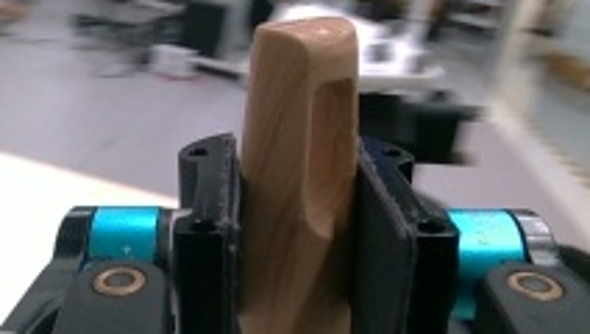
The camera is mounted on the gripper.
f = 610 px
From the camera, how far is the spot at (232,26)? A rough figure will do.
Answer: 356cm.
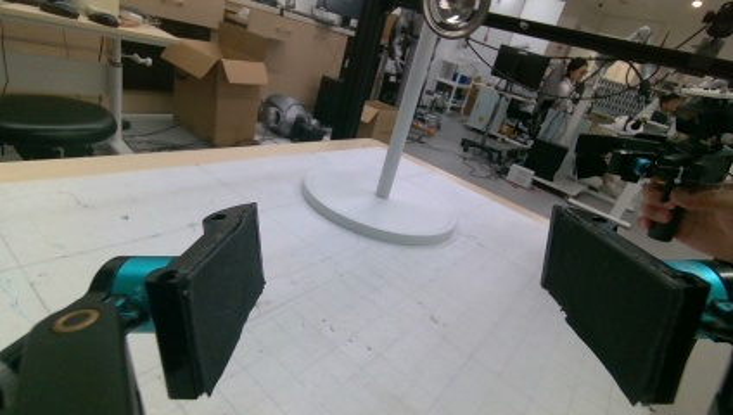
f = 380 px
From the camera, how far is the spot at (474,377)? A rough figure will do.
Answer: 27cm.
